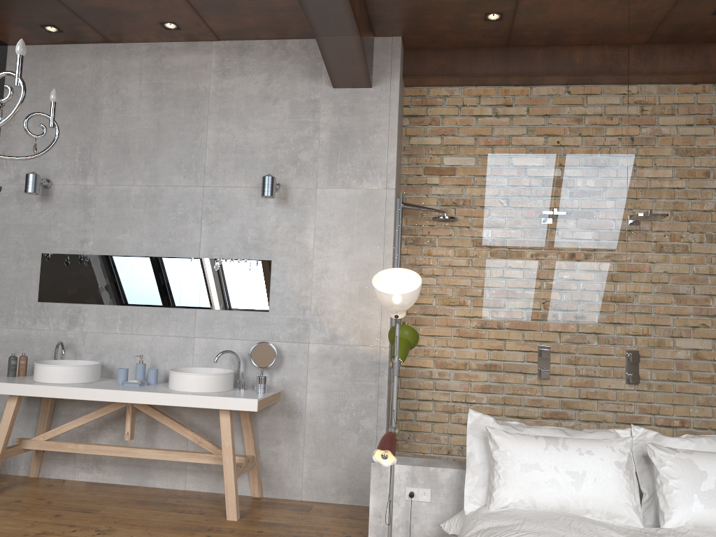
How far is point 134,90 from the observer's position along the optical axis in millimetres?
4808

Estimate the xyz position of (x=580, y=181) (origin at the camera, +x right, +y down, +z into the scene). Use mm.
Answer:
(1309, -513, 3655)

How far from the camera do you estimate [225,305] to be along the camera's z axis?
456 centimetres

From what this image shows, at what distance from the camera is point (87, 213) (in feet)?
15.7

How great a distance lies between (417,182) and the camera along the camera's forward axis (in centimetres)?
379

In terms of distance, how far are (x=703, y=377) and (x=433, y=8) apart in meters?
2.70

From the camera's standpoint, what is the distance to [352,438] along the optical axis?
171 inches

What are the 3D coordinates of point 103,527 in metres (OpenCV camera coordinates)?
(-1.51, 1.54, 3.67)

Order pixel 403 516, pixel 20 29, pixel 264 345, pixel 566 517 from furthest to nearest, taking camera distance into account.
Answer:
pixel 20 29 → pixel 264 345 → pixel 403 516 → pixel 566 517

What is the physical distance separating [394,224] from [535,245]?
2.78 feet

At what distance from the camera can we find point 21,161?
16.1 ft

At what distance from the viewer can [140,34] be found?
15.4 ft

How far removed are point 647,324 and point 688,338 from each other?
0.23 metres

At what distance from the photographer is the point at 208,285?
459cm

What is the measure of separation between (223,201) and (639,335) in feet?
9.73

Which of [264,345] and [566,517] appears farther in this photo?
[264,345]

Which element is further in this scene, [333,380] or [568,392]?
[333,380]

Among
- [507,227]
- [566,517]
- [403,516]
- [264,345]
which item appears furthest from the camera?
[264,345]

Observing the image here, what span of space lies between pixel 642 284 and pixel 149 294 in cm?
338

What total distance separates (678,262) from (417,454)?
1.87 meters

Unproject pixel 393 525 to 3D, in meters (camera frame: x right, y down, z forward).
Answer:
(0.20, 1.43, 3.45)

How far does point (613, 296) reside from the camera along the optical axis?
3.58m

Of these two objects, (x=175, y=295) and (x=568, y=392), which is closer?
(x=568, y=392)
